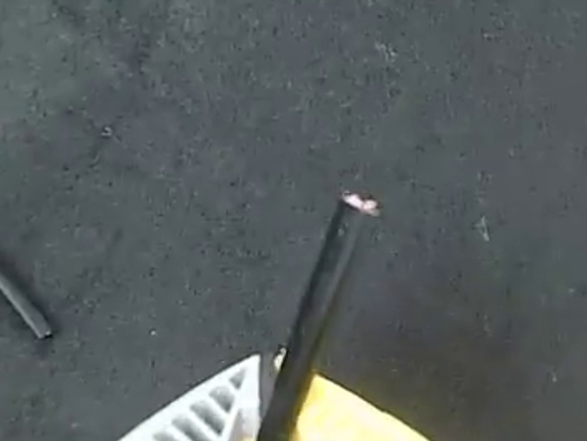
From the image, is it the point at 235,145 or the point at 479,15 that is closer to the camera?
the point at 235,145

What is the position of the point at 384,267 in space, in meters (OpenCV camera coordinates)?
(0.027, 0.014, 0.220)

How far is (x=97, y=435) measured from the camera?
7.18 inches

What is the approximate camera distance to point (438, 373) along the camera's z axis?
21.8 centimetres

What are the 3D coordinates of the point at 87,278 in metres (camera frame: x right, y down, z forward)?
(-0.052, 0.015, 0.190)

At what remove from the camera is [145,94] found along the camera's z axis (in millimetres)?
206

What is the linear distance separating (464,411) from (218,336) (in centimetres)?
7.8

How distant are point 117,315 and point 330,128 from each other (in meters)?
0.082

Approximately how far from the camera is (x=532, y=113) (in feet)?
0.823

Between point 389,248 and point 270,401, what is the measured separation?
4.43 inches

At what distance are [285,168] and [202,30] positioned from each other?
45 mm

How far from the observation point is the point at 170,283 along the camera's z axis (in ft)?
0.645

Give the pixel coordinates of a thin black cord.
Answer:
[315, 302]

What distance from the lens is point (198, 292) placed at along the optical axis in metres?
0.199

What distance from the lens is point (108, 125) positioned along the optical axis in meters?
0.201

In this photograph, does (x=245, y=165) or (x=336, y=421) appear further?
(x=245, y=165)

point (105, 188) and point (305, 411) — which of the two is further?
point (105, 188)

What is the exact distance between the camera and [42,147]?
0.635ft
